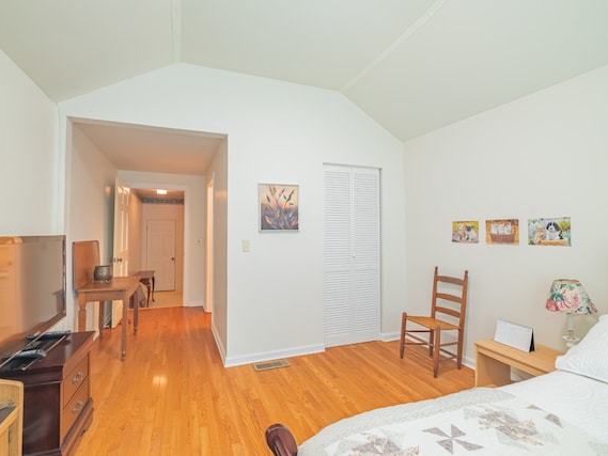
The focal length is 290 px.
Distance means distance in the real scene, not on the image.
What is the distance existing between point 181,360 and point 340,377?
1550mm

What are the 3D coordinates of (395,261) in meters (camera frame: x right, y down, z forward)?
(1.09, 0.40, 3.58)

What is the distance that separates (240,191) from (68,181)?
57.8 inches

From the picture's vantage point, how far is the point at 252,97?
114 inches

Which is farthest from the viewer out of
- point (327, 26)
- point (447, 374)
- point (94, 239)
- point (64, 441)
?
point (94, 239)

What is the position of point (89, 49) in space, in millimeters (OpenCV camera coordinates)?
(-1466, -1215, 1913)

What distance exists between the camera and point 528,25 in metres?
1.95

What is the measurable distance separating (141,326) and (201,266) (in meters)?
1.47

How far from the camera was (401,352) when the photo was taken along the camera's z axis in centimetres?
299

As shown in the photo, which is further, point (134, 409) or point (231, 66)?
point (231, 66)

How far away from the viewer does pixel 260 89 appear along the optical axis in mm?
2930

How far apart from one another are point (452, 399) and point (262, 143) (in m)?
2.49

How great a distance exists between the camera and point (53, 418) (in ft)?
4.71

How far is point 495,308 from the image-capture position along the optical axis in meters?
2.65

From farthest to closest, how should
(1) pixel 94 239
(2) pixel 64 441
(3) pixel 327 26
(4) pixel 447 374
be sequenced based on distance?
(1) pixel 94 239, (4) pixel 447 374, (3) pixel 327 26, (2) pixel 64 441

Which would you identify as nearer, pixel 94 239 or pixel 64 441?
pixel 64 441

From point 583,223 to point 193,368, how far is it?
3.26m

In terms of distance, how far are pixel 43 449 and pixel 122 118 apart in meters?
2.32

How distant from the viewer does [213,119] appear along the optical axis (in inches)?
108

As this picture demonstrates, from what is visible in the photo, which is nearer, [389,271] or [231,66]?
[231,66]

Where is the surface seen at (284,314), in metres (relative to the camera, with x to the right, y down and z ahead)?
(-0.20, 0.88, 2.97)

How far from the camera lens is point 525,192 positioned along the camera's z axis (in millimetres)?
2428

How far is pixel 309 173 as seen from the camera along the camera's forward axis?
310cm
